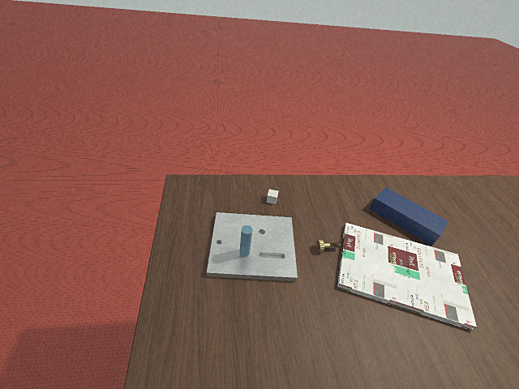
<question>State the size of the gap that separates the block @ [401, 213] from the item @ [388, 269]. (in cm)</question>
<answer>1.0</answer>
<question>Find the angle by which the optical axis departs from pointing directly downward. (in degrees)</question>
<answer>47</answer>
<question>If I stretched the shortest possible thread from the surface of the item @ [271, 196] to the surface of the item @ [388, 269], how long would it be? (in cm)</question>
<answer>12.8</answer>
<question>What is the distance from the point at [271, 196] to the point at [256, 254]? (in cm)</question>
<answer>12.5</answer>
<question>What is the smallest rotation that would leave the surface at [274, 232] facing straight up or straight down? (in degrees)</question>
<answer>0</answer>
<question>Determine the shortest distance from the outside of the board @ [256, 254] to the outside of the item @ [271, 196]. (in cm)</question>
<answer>3.9</answer>
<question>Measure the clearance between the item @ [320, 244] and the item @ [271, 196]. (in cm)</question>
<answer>10.7</answer>
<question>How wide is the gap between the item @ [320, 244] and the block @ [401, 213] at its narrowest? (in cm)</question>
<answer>12.4</answer>
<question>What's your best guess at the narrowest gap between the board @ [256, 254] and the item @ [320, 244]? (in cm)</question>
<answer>3.7</answer>
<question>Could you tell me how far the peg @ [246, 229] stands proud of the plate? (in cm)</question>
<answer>5.4</answer>
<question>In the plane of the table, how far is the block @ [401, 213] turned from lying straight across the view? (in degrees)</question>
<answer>43</answer>
